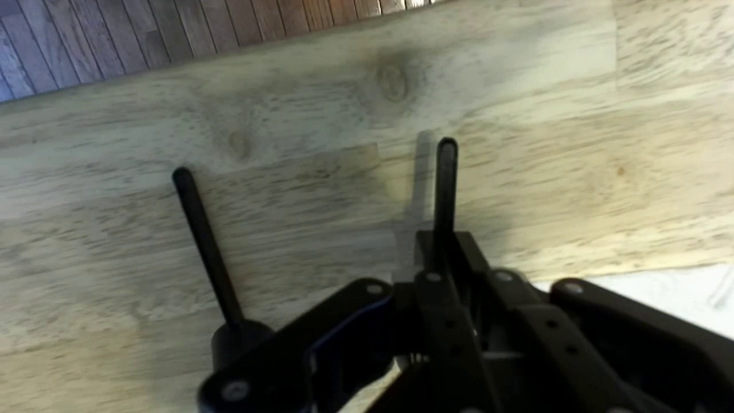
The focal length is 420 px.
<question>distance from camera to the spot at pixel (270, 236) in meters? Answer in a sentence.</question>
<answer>It's 0.189 m away.</answer>
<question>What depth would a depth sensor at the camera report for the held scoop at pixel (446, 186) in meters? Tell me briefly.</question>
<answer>0.164 m.</answer>
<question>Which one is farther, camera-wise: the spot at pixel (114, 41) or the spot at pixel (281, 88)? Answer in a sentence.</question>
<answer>The spot at pixel (114, 41) is the more distant one.</answer>
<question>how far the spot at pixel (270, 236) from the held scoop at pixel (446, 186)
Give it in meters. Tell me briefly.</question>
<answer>roughly 0.082 m</answer>
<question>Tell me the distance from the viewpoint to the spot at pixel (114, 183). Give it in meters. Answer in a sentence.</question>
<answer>It's about 0.178 m away.</answer>
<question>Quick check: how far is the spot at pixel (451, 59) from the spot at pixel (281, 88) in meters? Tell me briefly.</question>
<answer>Around 0.067 m.</answer>
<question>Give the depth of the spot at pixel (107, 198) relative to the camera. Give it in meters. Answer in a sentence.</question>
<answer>It's 0.181 m away.</answer>
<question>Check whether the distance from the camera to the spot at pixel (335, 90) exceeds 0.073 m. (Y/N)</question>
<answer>Y</answer>
